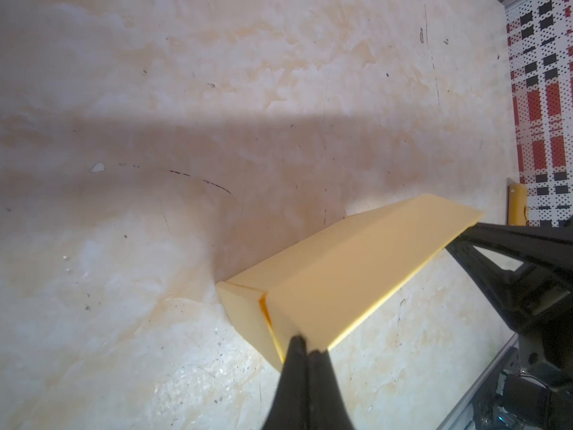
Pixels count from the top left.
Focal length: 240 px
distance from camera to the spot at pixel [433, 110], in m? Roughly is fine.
~0.36 metres.
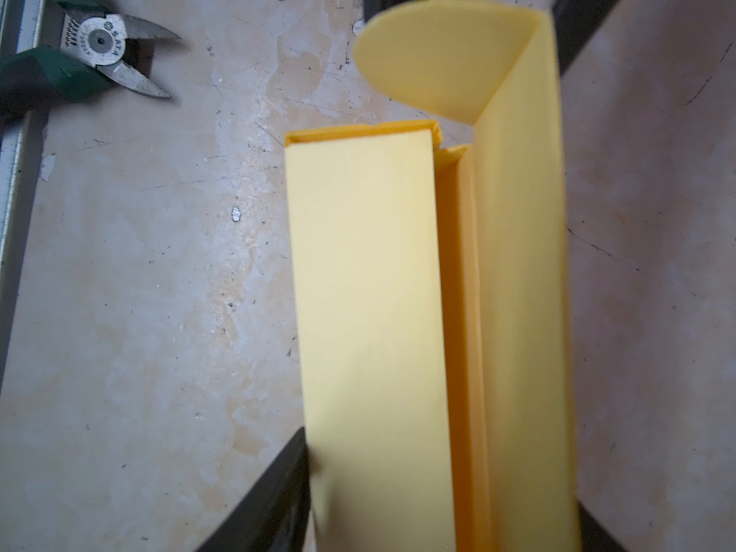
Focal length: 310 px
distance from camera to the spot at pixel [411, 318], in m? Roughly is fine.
~0.08 metres.
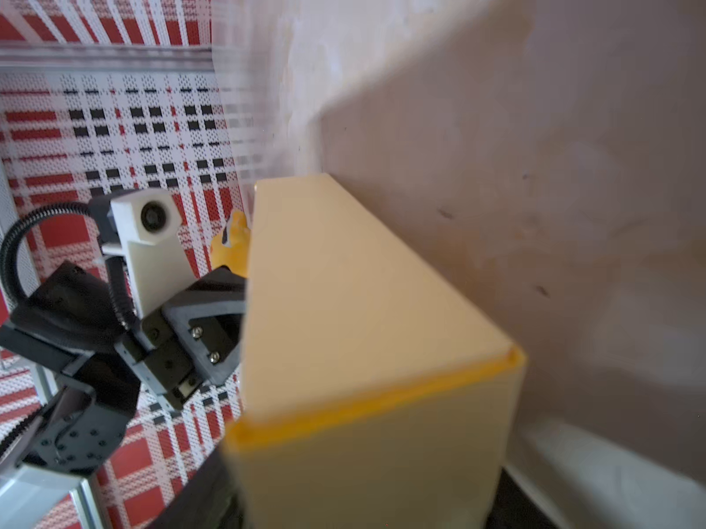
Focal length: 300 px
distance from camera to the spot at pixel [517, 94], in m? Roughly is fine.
~0.06 metres.
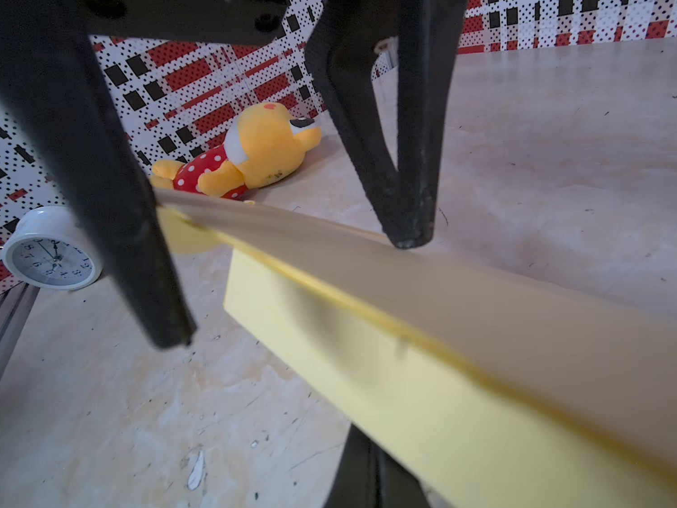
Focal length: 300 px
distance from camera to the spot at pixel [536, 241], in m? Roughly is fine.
~0.18 metres.
